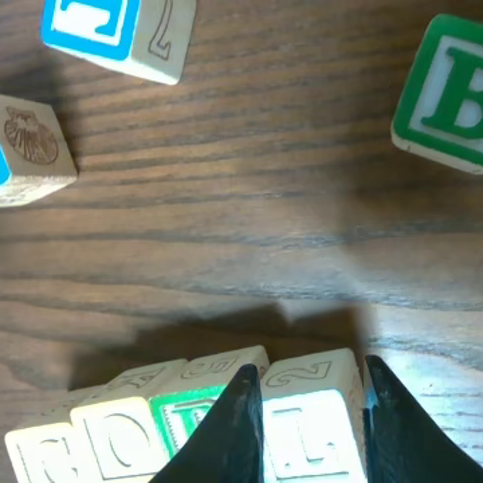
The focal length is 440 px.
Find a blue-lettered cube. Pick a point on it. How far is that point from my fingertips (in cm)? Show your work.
Where the fingertips would meet: pixel (298, 399), depth ≈ 9.5 cm
Blue-lettered cube: pixel (125, 34), depth ≈ 11.9 cm
Ahead = object depth − fingertip depth = 11.9 − 9.5 = 2.4 cm
Right of the fingertips ≈ -4.8 cm
Down from the fingertips ≈ -9.2 cm
Distance = √(ahead² + right² + down²) = √(2.4² + (-4.8)² + (-9.2)²) = 10.7 cm
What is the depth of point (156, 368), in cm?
16.0
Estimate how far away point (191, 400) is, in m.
0.130
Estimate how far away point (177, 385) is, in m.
0.136
